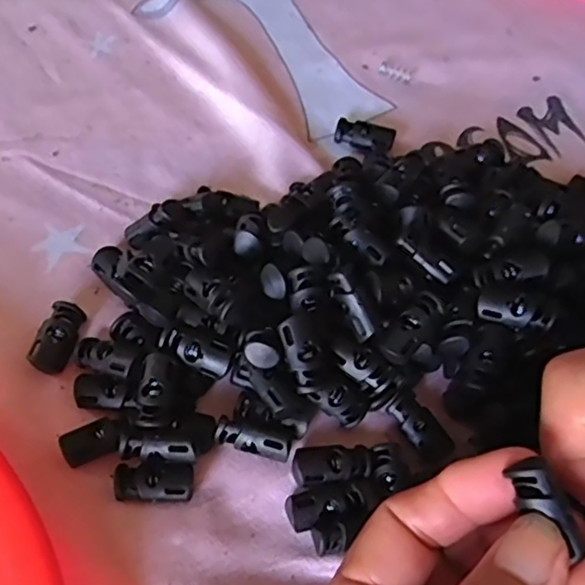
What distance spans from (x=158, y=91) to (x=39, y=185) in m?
0.078

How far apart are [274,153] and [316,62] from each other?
0.069 meters

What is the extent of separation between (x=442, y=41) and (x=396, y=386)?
203 mm

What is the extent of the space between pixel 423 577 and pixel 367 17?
0.289 meters

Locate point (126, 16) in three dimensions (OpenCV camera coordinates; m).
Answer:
(-0.087, -0.140, 0.340)

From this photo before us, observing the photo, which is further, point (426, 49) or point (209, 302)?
point (426, 49)

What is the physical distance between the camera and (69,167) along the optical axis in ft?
0.944

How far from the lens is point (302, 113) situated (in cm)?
32.1

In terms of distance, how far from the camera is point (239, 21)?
0.350 m

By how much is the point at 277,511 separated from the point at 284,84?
0.692ft

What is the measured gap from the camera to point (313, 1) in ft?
1.198

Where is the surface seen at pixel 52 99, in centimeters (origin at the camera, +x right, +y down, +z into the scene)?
(-11.6, -9.1, 30.8)

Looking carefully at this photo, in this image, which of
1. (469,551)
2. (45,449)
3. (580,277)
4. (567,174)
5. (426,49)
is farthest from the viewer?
(426,49)

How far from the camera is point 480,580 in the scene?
153 millimetres

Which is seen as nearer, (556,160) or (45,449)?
(45,449)

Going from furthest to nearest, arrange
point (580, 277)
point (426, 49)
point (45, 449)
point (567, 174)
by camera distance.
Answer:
1. point (426, 49)
2. point (567, 174)
3. point (580, 277)
4. point (45, 449)

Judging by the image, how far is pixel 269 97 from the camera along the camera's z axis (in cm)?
31.4

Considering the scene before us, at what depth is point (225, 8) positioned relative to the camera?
35.4 cm

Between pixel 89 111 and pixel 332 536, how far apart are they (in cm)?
22.5

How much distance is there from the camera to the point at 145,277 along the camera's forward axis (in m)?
0.232

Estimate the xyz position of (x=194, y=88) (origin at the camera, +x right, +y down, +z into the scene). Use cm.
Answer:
(-4.9, -9.7, 31.9)

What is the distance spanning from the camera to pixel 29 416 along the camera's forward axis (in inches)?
8.81

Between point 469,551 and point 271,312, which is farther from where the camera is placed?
point 271,312
